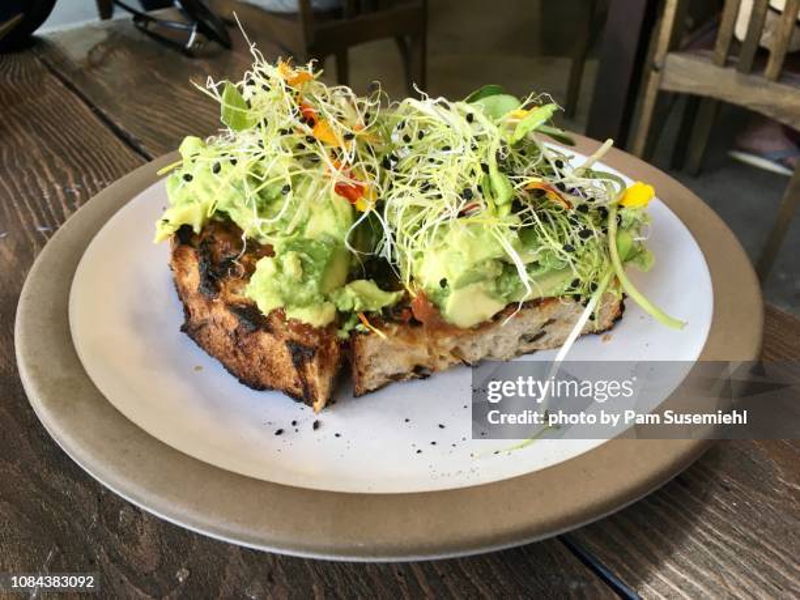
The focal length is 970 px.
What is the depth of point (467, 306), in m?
0.33
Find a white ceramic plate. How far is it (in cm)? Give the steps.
Pixel: (352, 426)
Endpoints: (85, 369), (692, 358)
Size in the image = √((692 − 85)² + (369 − 358)²) = 607 px
Physical size ≈ 20.8 cm
Depth = focal length × physical size ÷ size in the image = 970 × 20.8 ÷ 607 = 33.2 cm
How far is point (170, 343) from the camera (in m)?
0.35
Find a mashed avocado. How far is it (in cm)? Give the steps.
Pixel: (279, 226)
Endpoints: (182, 164), (378, 310)
Size in the image = √((378 − 182)² + (310 − 164)²) = 244 px
Physical size ≈ 8.5 cm
Depth = focal length × physical size ÷ size in the image = 970 × 8.5 ÷ 244 = 33.8 cm
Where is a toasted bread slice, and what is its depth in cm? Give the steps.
Pixel: (468, 344)
Endpoints: (350, 362), (622, 307)
Size in the image = √((622 − 350)² + (362 − 307)²) = 278 px
Physical size ≈ 9.9 cm
Depth = focal length × physical size ÷ size in the image = 970 × 9.9 ÷ 278 = 34.5 cm
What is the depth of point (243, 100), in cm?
36.6
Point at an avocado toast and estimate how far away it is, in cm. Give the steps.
Pixel: (391, 235)
Endpoints: (160, 228), (642, 239)
Size in the image = √((642 − 160)² + (239 − 228)²) = 482 px
Physical size ≈ 17.1 cm
Depth = focal length × physical size ÷ size in the image = 970 × 17.1 ÷ 482 = 34.4 cm
